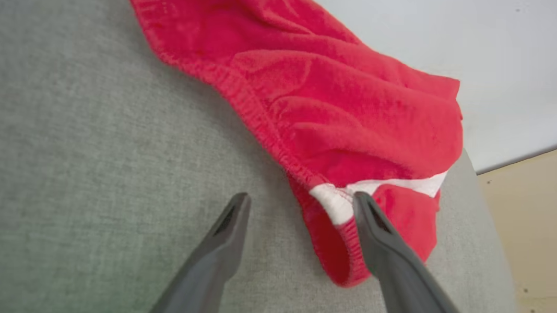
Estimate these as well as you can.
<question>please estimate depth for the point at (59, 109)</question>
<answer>It's roughly 0.086 m from the lens.</answer>
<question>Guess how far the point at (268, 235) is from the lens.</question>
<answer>Its depth is about 0.115 m.</answer>
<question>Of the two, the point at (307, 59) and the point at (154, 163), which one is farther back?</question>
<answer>It would be the point at (307, 59).</answer>
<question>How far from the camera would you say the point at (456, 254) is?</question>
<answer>It's roughly 0.264 m from the lens.</answer>
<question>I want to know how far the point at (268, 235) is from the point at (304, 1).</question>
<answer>~0.123 m</answer>
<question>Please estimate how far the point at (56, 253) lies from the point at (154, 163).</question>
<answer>0.038 m</answer>
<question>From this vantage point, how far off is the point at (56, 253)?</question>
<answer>Looks like 0.073 m.</answer>
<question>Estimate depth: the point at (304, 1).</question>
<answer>Somewhere near 0.140 m.</answer>
